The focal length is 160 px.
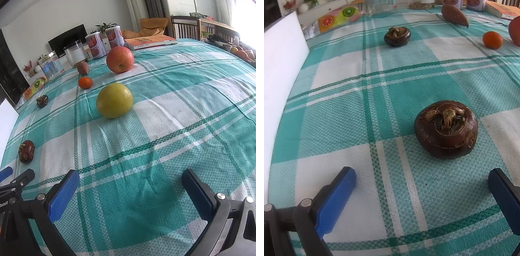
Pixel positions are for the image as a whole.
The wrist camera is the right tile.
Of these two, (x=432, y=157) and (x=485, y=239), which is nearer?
(x=485, y=239)

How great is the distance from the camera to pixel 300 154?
0.449 ft

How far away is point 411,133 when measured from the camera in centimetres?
13.2

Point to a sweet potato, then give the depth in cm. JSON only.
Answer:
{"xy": [454, 15], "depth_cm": 25.5}

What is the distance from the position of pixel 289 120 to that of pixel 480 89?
22.5 cm

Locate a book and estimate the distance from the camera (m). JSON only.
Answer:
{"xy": [507, 10], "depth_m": 0.317}

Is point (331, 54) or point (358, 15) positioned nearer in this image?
point (331, 54)

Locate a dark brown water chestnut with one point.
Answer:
[446, 129]

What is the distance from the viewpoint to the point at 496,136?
11.6cm

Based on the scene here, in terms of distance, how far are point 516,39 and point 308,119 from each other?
0.359 metres

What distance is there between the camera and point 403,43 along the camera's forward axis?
0.218 meters

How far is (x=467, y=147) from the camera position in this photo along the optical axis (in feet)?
0.329

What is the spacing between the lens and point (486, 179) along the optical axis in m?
0.099

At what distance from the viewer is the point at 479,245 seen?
0.240 feet

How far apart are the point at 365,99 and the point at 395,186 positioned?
94 mm

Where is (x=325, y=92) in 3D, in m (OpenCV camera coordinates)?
(-0.085, -0.043, 0.184)

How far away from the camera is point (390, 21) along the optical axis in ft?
1.019

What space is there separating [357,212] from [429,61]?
18.6cm

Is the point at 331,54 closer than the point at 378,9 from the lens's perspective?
Yes

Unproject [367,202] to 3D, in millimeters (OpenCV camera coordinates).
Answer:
(-19, 53, 105)
